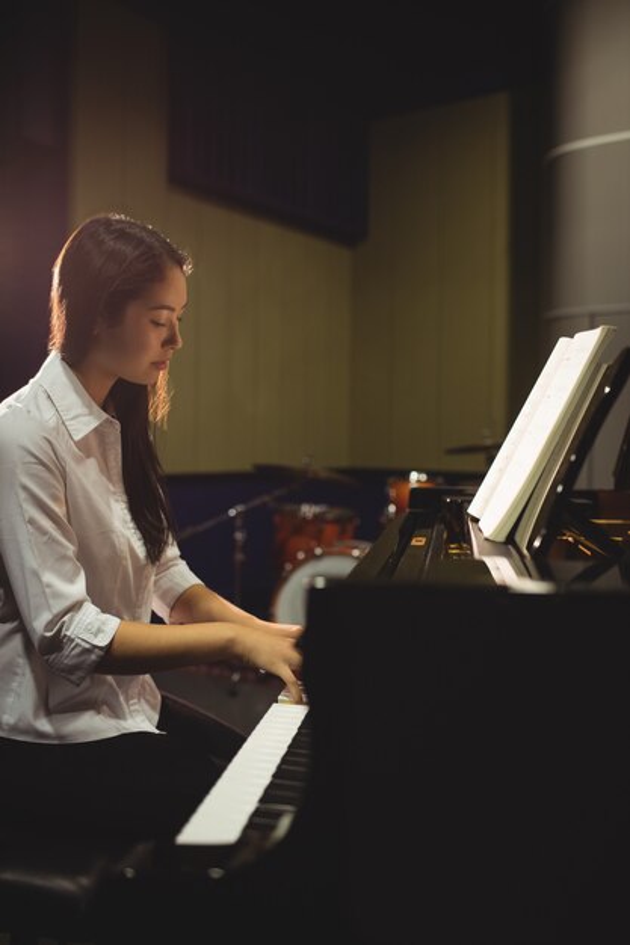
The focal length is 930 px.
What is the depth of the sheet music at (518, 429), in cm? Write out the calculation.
Edge pixels: (568, 337), (471, 517)
True size ~ 39.1 cm
Size in pixels = sqrt((568 - 471)**2 + (517 - 337)**2) = 204 px
Depth = focal length * true size / size in pixels = 930 * 39.1 / 204 = 178.2 cm
